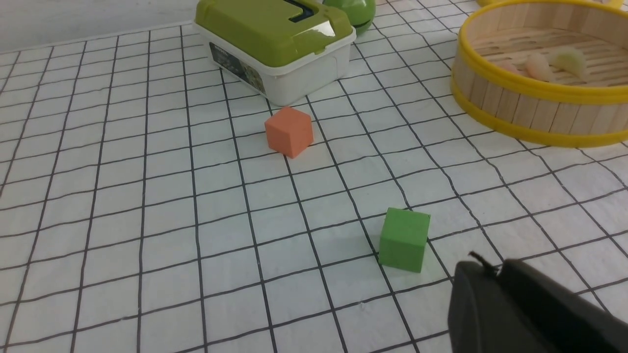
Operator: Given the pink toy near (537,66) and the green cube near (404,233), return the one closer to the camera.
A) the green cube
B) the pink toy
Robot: A)
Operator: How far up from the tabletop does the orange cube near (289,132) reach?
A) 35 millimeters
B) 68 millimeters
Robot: A)
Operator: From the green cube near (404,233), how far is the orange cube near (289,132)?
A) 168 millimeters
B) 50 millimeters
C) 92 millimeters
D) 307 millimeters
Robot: A)
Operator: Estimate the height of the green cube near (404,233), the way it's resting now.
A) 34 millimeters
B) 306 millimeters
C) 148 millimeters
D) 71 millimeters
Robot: A)
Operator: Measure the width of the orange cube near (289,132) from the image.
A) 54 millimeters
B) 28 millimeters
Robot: A)
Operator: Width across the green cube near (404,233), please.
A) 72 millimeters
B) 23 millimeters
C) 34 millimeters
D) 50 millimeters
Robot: C)
